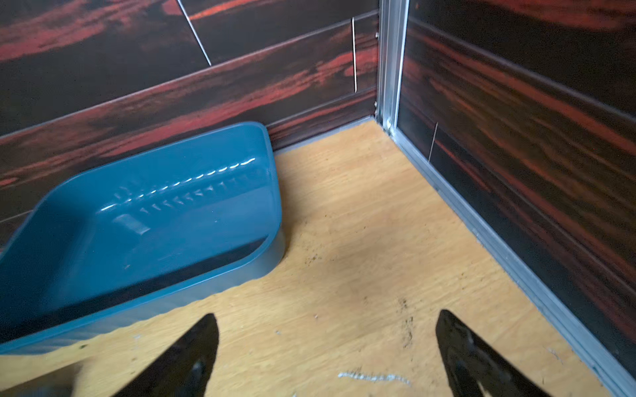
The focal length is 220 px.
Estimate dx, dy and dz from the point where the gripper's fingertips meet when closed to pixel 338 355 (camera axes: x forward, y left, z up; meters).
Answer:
(0.126, -0.012, -0.096)

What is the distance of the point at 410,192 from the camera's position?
0.326 metres

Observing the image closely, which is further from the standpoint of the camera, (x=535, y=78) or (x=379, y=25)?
(x=379, y=25)

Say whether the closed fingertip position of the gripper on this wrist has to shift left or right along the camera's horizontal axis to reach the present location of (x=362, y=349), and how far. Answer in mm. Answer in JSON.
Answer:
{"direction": "right", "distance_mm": 36}

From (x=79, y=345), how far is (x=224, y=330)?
0.184 m

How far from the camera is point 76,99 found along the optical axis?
297 mm

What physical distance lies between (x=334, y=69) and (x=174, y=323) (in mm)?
419

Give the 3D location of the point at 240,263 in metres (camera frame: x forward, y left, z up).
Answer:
(0.219, 0.079, -0.062)

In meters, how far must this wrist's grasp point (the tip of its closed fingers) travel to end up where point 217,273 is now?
0.163

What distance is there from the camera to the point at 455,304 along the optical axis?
0.231m

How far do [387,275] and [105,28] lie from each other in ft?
1.402

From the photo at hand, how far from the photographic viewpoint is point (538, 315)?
214 millimetres

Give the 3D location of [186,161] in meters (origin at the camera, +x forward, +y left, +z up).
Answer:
(0.385, 0.232, 0.058)

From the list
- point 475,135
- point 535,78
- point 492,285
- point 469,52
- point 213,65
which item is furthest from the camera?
point 213,65

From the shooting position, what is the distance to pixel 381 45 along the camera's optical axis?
0.376 metres

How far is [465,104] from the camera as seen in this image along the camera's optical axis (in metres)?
0.290

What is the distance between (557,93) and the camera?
0.194 metres

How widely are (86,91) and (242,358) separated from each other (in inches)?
14.73

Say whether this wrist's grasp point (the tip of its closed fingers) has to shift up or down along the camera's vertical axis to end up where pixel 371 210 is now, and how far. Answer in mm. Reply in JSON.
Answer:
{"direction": "up", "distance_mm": 32}

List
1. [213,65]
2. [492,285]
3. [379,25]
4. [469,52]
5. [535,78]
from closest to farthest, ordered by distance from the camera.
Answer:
[535,78], [492,285], [469,52], [213,65], [379,25]

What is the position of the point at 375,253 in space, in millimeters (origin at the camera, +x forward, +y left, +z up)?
(277, -68, -66)

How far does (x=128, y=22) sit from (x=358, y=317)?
0.415m

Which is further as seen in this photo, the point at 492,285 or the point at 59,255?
the point at 59,255

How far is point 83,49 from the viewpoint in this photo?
26.7cm

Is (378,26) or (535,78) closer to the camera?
(535,78)

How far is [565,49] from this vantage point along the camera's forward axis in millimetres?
180

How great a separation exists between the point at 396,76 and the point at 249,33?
246 millimetres
